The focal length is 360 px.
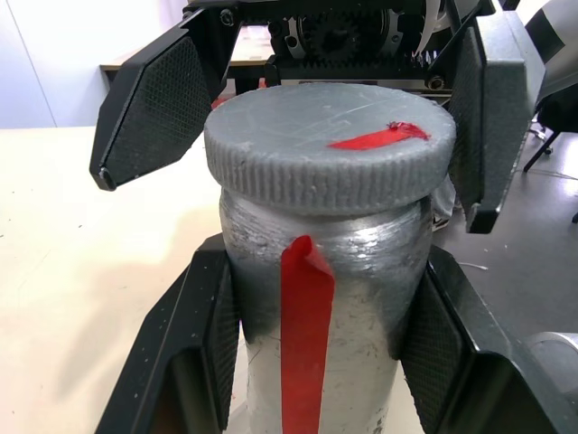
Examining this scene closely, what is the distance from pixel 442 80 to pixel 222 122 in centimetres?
7.1

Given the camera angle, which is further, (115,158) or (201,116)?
(201,116)

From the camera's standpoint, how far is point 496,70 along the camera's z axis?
0.067 metres

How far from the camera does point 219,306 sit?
0.068m

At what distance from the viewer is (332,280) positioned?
6.2 centimetres

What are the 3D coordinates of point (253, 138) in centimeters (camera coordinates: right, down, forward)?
(-0.6, -1.4, 6.2)

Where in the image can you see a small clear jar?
(316, 272)

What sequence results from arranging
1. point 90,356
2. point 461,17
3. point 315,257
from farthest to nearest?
point 90,356 → point 461,17 → point 315,257

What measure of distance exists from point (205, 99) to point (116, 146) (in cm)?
3.8

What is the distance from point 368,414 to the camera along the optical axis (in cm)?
8.6

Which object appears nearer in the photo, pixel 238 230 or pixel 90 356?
pixel 238 230

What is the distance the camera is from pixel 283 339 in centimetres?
7.1

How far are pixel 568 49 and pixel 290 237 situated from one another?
277 millimetres

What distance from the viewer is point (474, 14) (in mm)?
88

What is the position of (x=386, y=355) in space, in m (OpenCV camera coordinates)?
(0.021, 0.030, 0.077)

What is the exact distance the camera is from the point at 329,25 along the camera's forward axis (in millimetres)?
110

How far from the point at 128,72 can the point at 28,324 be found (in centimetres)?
28.9

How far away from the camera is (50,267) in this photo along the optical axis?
33.6cm
